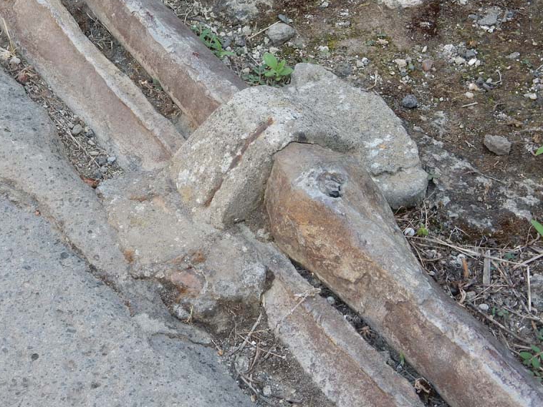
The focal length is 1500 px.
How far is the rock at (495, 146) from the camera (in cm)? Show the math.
Opposite edges: (483, 144), (511, 144)
Physical size ~ 4.6 cm
Size in the image = 511 - 483 = 28 px
Distance = focal length * physical size / size in the image = 1500 * 4.6 / 28 = 246.4 cm
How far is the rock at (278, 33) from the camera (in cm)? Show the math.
Opposite edges: (270, 41), (293, 27)
Physical size ~ 4.2 cm
Size in the image = sqrt((293 - 270)**2 + (41 - 27)**2) = 27 px
Distance = focal length * physical size / size in the image = 1500 * 4.2 / 27 = 233.3 cm
